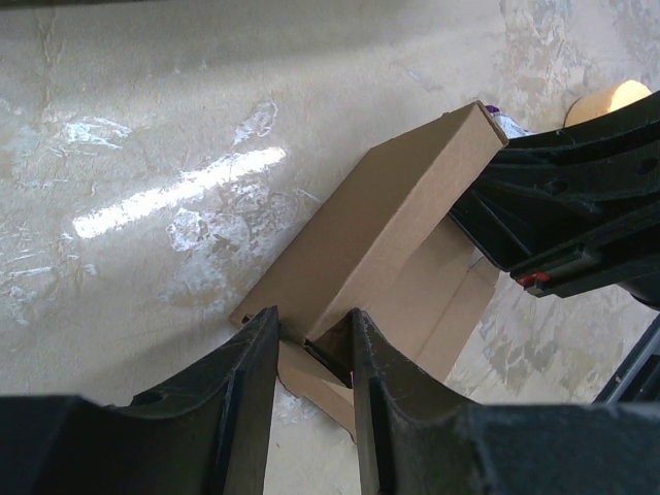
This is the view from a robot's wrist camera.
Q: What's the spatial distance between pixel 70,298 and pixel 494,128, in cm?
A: approximately 19.5 cm
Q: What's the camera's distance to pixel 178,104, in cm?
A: approximately 18.8 cm
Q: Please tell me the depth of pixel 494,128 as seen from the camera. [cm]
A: approximately 17.7 cm
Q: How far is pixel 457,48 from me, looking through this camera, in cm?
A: approximately 28.7 cm
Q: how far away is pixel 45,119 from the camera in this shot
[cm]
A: approximately 16.1 cm
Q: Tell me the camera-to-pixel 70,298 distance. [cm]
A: approximately 16.4 cm
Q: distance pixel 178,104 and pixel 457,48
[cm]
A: approximately 20.4 cm
